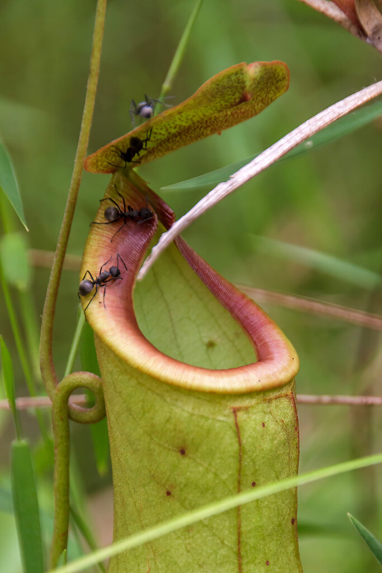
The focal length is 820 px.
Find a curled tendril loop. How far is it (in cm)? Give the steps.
Pixel: (64, 446)
Edges: (52, 568), (79, 372)
Size in pixels = sqrt((79 - 52)^2 + (568 - 372)^2) = 198 px
Actual size ≈ 3.3 cm
Depth = focal length * actual size / size in pixels = 820 * 3.3 / 198 = 13.7 cm
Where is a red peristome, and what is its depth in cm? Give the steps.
Pixel: (129, 331)
Edges: (93, 230), (268, 388)
Size in pixels = sqrt((268 - 93)^2 + (388 - 230)^2) = 236 px
Actual size ≈ 3.7 cm
Depth = focal length * actual size / size in pixels = 820 * 3.7 / 236 = 12.9 cm
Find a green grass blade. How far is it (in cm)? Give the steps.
Pixel: (101, 425)
Edges: (85, 323), (103, 474)
Size in pixels = sqrt((103 - 85)^2 + (474 - 323)^2) = 152 px
Actual size ≈ 2.9 cm
Depth = focal length * actual size / size in pixels = 820 * 2.9 / 152 = 15.6 cm
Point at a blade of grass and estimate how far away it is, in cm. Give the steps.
Pixel: (75, 342)
Edges: (67, 375), (80, 307)
Size in pixels = sqrt((80 - 67)^2 + (375 - 307)^2) = 69 px
Actual size ≈ 1.2 cm
Depth = focal length * actual size / size in pixels = 820 * 1.2 / 69 = 14.3 cm
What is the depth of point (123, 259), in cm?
13.3
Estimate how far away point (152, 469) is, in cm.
12.2
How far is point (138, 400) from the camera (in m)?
0.12
